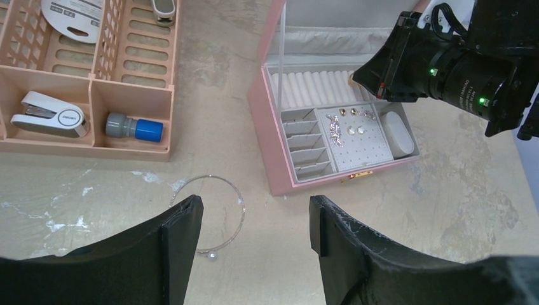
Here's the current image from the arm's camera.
Operator: Which of the box lid or the stapler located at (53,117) does not have the other one to its right, from the camera's view?
Robot: The box lid
Operator: Suppose the box lid stays put and the stapler is blown toward it. Would the stapler drift to the right in the photo?
Robot: Yes
Operator: Scanning upward from the bottom edge of the image, which of the box lid or the stapler do you hit last?
Robot: The box lid
Operator: Which of the stapler or the box lid leaves more empty space between itself and the bottom of the image?
Robot: The box lid
